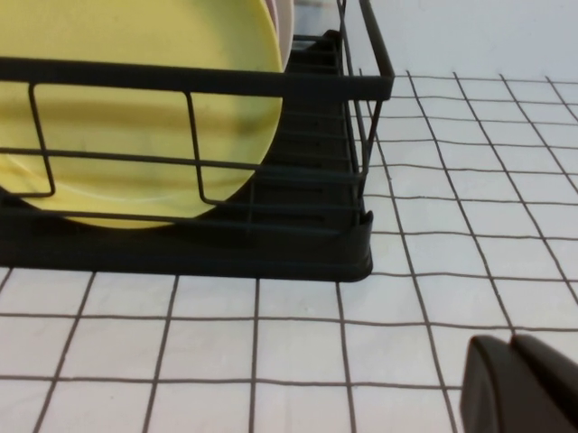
plate position in the image - 136,118
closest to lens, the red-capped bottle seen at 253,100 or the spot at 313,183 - No red-capped bottle in view
camera depth of the spot at 321,308 - 34 cm
spatial distance the spot at 275,282 to the spot at 464,337 - 12 cm
